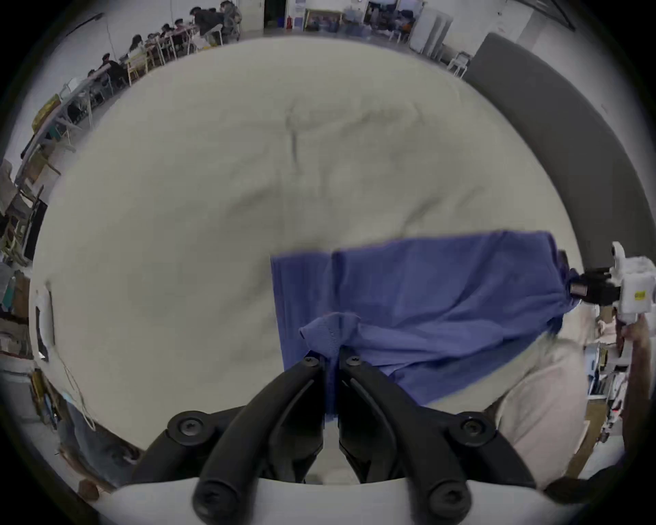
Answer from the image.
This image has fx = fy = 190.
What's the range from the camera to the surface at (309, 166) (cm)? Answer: 21.9 cm
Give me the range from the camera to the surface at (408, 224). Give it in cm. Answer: 21.7 cm
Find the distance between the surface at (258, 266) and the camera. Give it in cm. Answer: 17.9 cm
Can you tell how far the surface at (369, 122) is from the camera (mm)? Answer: 267 mm
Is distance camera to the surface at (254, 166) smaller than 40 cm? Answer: Yes
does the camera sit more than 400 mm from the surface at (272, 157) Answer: No
